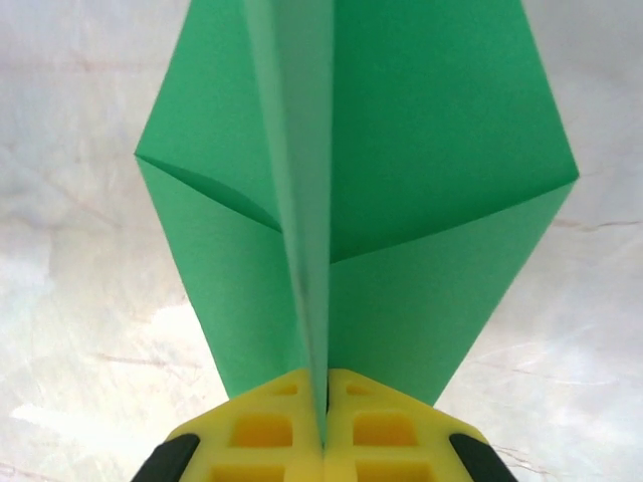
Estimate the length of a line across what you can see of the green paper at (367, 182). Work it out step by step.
Actual span ≈ 9.4 cm
Edges: (170, 248), (558, 119)
Span in the image = √((558 - 170)² + (248 - 119)²) = 409 px
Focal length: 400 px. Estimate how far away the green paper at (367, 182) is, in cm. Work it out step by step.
Depth = focal length · actual span / span in the image = 400 · 9.4 / 409 = 9.2 cm
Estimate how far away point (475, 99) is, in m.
0.083
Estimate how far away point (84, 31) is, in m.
0.119
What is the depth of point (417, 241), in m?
0.088
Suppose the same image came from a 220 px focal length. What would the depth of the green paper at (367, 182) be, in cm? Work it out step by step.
Depth = focal length · actual span / span in the image = 220 · 9.4 / 409 = 5.1 cm
